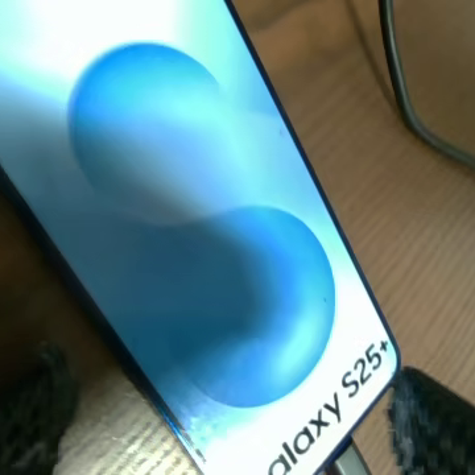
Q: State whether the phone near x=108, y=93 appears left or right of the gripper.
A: left
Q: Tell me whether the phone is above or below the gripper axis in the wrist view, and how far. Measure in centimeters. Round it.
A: 6 up
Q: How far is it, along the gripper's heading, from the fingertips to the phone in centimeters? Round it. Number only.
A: 3
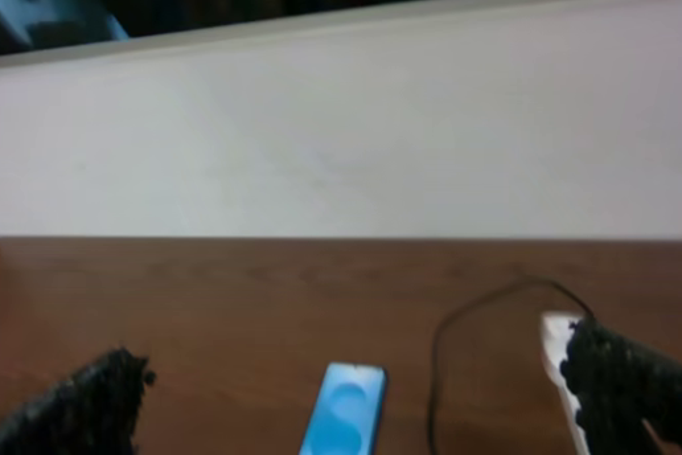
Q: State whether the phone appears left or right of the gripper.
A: right
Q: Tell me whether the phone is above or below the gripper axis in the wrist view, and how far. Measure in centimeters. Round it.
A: 32 down
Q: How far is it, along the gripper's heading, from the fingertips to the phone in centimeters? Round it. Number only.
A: 27
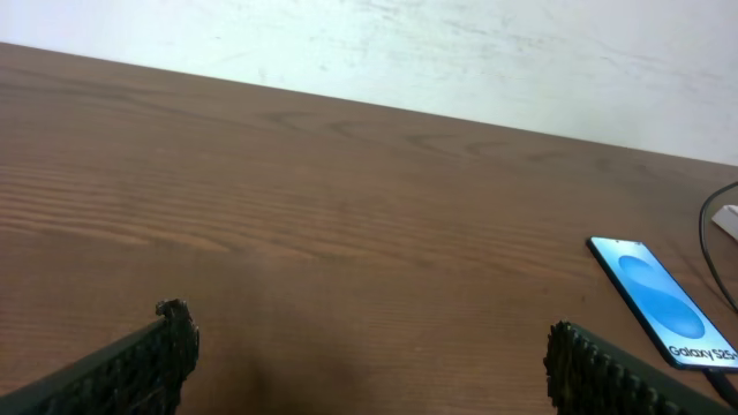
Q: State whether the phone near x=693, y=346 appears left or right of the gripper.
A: right
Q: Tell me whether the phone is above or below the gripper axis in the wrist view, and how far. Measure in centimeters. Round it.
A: 18 down
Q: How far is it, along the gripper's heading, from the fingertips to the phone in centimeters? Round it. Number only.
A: 17
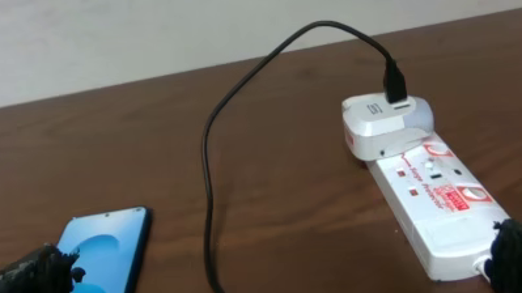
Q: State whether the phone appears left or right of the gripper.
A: left
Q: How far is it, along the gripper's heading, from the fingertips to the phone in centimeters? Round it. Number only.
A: 19
